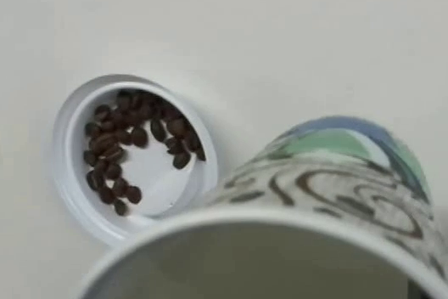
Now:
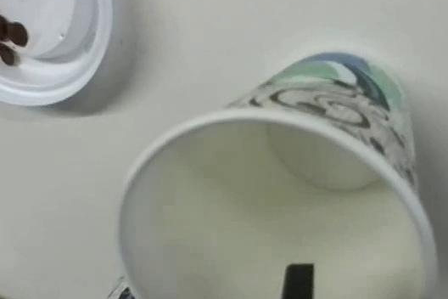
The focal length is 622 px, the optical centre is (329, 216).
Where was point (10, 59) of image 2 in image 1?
[122, 211]
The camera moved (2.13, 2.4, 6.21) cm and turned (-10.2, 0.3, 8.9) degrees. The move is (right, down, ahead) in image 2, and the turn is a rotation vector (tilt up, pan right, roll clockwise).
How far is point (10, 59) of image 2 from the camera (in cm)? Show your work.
In image 1: (122, 211)
Lens distortion: small
Without the rotation = (122, 211) rotated by (10.2, -0.3, -8.9) degrees = (109, 132)
Disparity in x = 109 - 10 = 99 px
Pixels from centre = 109 - 329 = -220 px
Depth = (focal length * move right - pixels from centre * move ahead) / disparity = (622 * 2.13 - (-220) * 6.21) / 99 = (1324.86 - (-1366.2)) / 99 = 2691.06 / 99 = 27.2 cm
